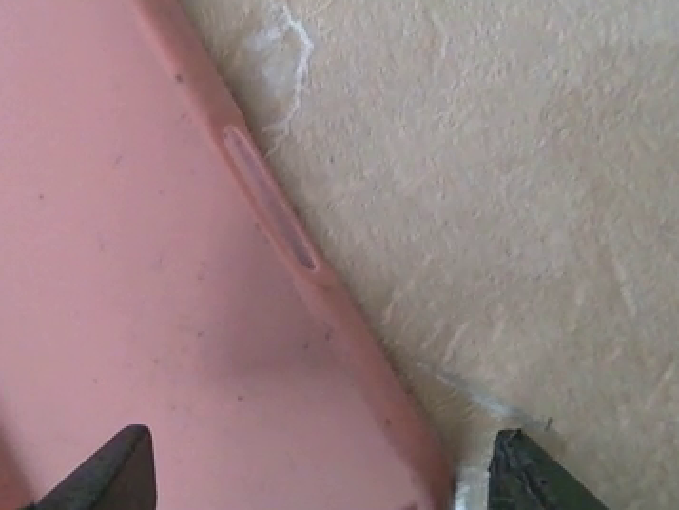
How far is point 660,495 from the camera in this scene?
93 mm

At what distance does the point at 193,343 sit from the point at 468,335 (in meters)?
0.042

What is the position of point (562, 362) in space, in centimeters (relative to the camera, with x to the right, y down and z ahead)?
(2.8, 1.3, 9.5)

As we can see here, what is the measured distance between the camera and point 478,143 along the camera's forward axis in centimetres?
9.4

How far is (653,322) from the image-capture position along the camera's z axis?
0.090 meters

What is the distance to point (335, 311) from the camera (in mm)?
102

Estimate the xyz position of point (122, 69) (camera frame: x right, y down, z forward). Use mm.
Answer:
(-33, -28, 111)

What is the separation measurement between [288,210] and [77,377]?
1.91 inches

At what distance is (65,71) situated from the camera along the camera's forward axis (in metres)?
0.115

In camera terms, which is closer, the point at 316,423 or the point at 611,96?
the point at 611,96

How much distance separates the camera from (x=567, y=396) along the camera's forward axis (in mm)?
95

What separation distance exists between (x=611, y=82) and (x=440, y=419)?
4.8 centimetres

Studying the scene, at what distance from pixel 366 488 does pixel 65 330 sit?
55mm

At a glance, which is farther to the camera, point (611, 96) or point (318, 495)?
point (318, 495)

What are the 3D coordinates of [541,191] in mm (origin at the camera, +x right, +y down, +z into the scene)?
(25, -8, 92)

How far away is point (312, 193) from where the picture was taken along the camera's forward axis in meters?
0.103

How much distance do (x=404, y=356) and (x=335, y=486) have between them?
0.074 feet

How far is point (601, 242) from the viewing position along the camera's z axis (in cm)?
9.1

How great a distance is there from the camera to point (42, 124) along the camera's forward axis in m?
0.118

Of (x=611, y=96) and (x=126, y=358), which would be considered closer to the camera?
(x=611, y=96)

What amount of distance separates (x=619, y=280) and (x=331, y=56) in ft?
0.152
